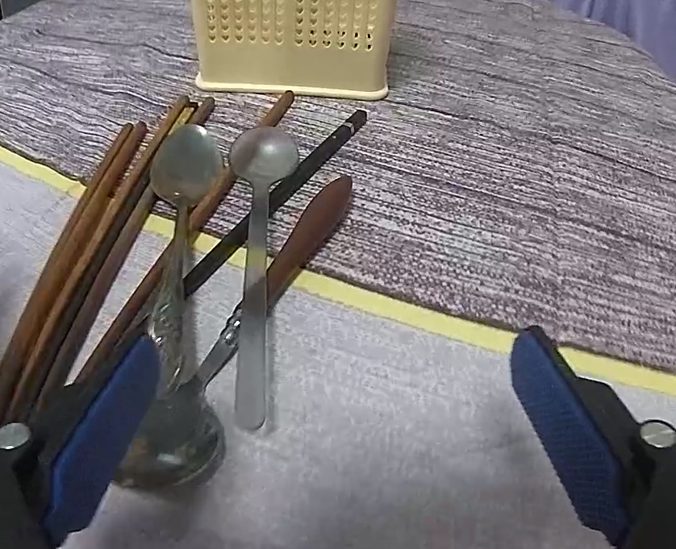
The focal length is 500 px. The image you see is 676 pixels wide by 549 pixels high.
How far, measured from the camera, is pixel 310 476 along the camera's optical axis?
0.148m

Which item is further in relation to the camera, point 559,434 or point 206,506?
point 206,506

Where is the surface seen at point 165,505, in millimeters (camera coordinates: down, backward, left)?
(74, -136, 52)

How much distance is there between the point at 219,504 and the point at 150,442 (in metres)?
0.028

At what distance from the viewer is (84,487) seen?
7.2 centimetres

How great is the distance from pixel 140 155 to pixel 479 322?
0.647 feet

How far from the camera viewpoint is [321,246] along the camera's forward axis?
0.219 meters

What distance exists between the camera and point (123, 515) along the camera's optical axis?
13.1 centimetres

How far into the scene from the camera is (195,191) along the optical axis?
0.757 feet

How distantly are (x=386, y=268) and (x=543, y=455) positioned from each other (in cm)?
10.2

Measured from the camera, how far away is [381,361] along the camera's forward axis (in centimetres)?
18.1

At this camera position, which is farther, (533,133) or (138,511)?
(533,133)

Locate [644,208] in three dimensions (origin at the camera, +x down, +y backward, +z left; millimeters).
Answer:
(-33, -252, -182)

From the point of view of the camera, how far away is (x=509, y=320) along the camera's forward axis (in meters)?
0.194

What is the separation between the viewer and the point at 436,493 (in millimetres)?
146

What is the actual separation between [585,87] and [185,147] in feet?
1.062

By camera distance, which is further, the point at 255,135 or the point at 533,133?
the point at 533,133
